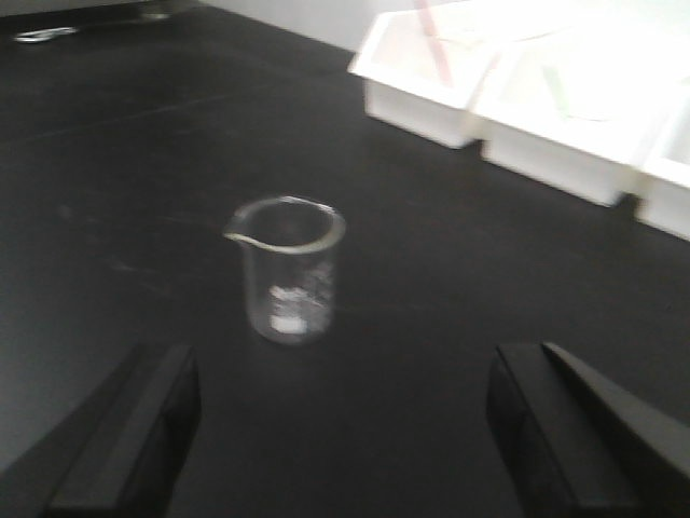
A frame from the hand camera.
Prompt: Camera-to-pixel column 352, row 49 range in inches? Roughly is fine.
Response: 36

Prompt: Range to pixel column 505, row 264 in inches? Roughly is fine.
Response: 16

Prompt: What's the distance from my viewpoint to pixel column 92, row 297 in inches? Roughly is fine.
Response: 14

